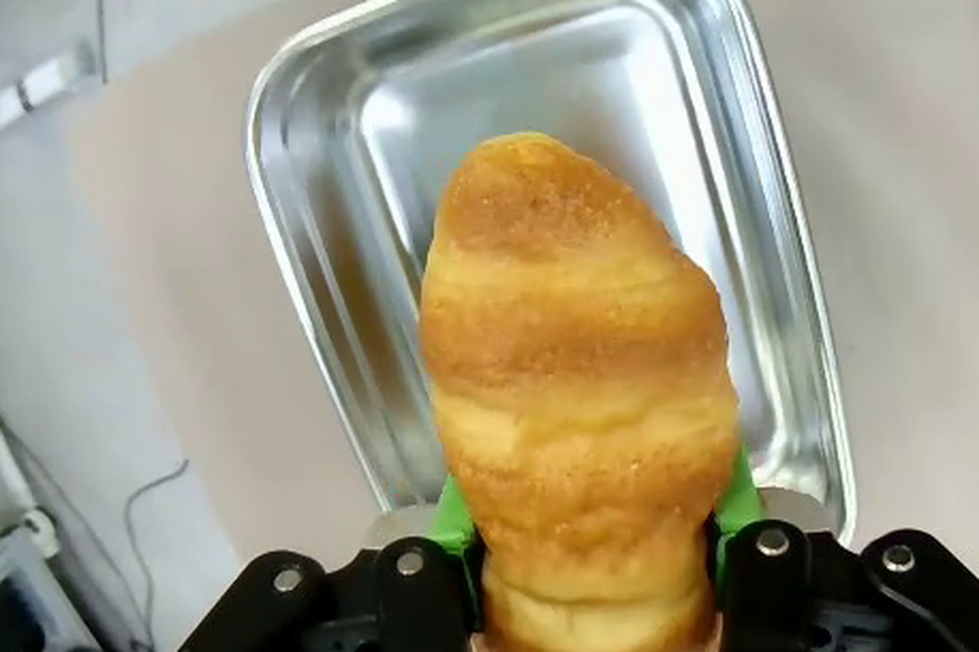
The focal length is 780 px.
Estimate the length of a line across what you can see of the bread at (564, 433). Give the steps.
Real span ≈ 4.6 cm
Edge pixels: (442, 441), (740, 423)
Apparent span = √((740 − 442)² + (441 − 423)²) = 299 px
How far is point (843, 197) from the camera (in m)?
0.225
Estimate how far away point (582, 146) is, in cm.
22.3
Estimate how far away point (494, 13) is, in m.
0.208
